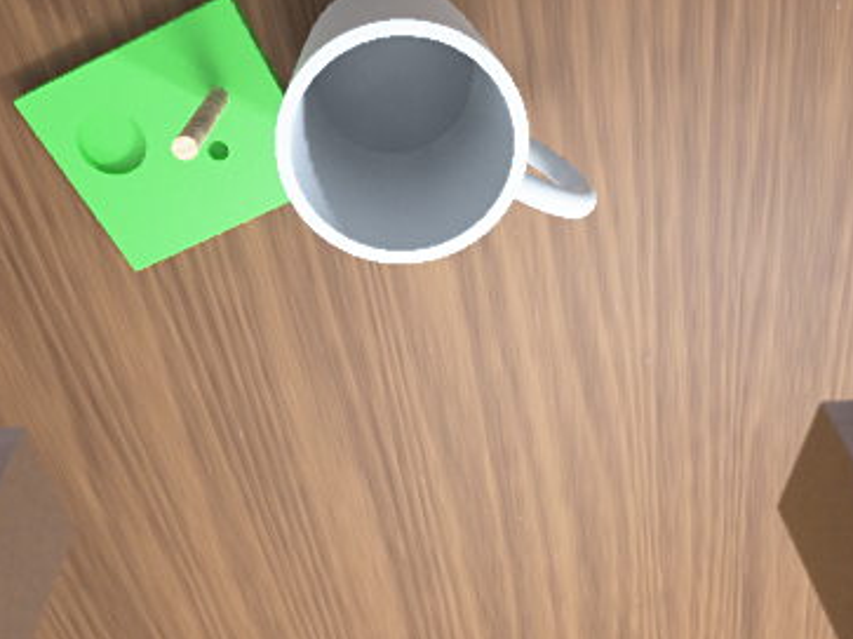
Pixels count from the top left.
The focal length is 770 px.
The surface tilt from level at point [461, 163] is 90°.
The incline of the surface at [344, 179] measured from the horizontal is 90°.
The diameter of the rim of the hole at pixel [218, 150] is 9 millimeters.
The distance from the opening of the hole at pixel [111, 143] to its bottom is 6 millimeters.
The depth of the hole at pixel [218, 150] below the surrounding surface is 7 millimeters.
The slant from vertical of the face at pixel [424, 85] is 90°.
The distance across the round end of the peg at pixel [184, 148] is 8 millimeters.
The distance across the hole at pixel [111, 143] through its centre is 28 millimeters.
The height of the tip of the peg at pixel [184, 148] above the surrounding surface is 66 millimeters.
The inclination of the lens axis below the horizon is 59°.
